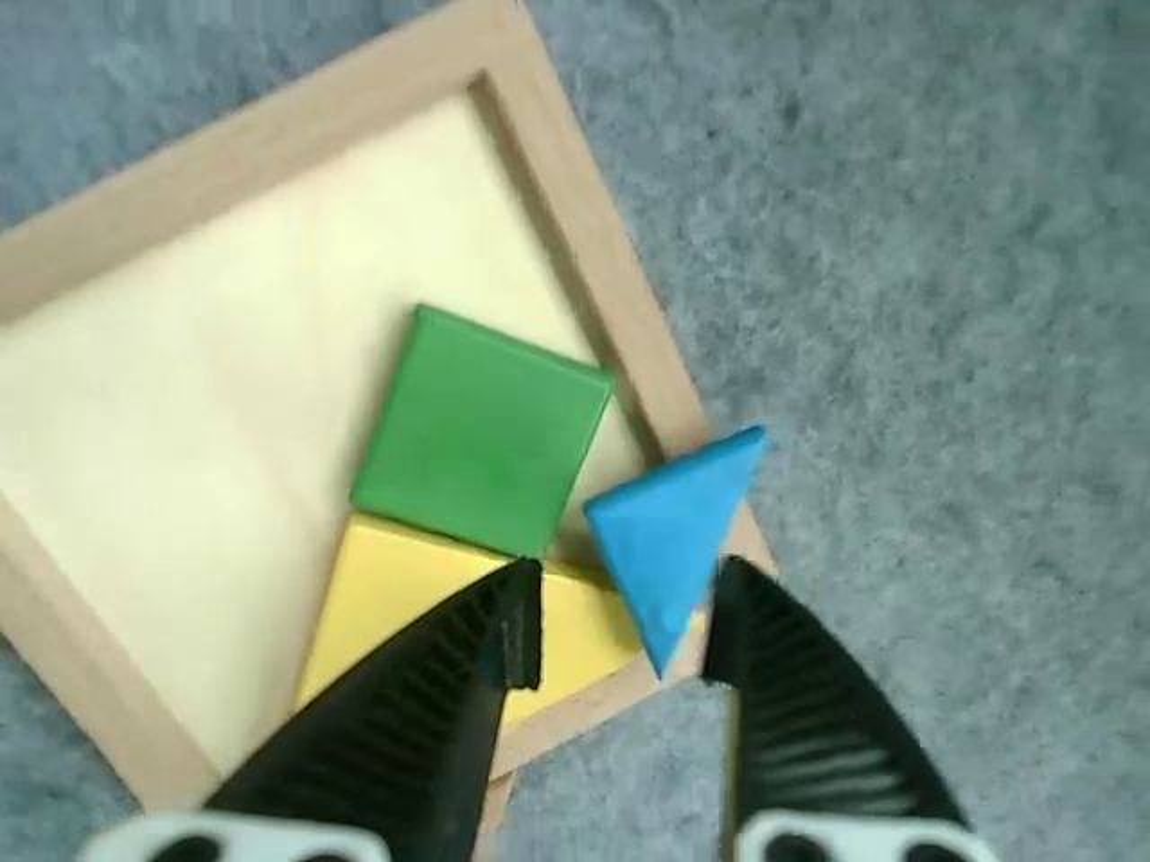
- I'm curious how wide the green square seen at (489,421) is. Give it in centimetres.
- Around 3.4 cm
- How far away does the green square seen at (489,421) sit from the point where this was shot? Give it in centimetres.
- Around 13.5 cm
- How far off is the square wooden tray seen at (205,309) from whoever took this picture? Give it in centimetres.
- Around 13.2 cm
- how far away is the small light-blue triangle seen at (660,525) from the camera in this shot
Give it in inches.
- Around 5.4 in
